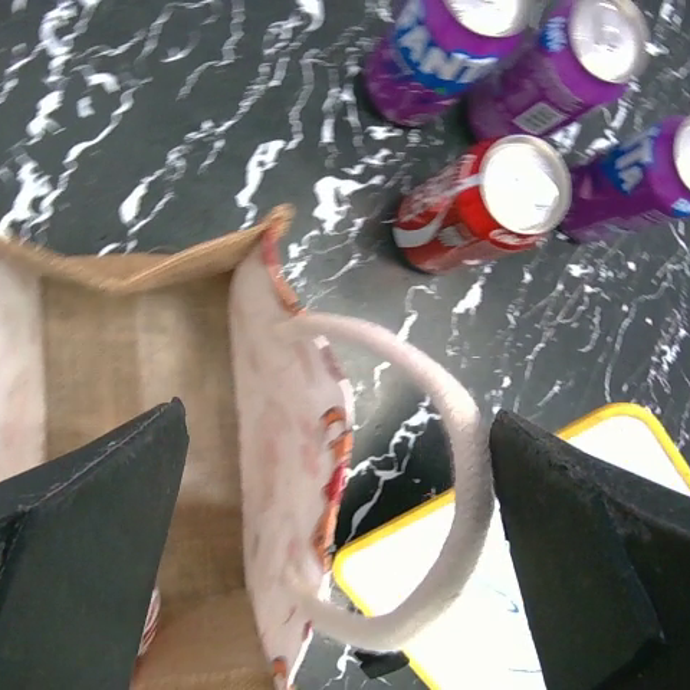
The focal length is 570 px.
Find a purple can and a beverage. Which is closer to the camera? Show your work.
Purple can: at (679, 166), depth ~ 33.2 cm
Beverage: at (493, 204), depth ~ 29.3 cm
Depths: 29.3 < 33.2
Closer: beverage
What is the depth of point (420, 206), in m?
0.348
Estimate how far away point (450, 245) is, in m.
0.336
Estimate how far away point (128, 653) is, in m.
0.113
